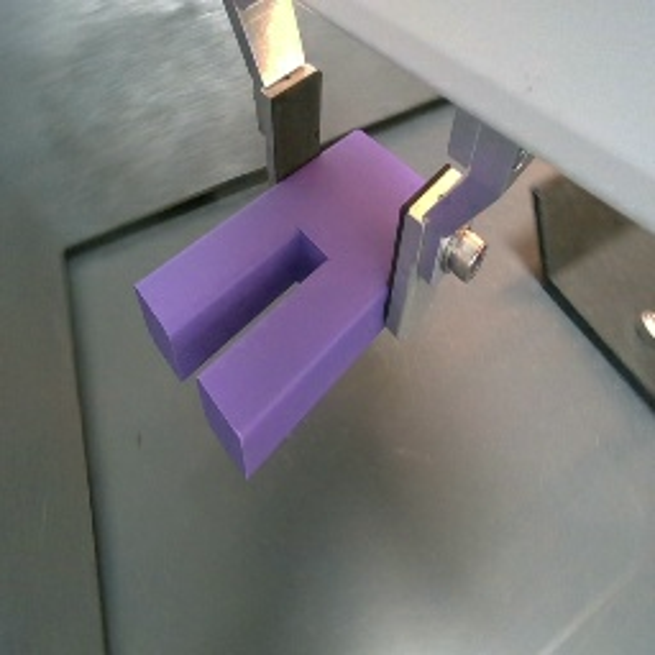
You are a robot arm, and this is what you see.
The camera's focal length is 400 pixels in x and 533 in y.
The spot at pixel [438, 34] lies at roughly 6.9 cm from the camera.
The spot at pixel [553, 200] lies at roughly 21.9 cm from the camera.
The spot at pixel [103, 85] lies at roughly 24.3 cm from the camera.
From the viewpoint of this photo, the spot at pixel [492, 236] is 25.3 cm away.
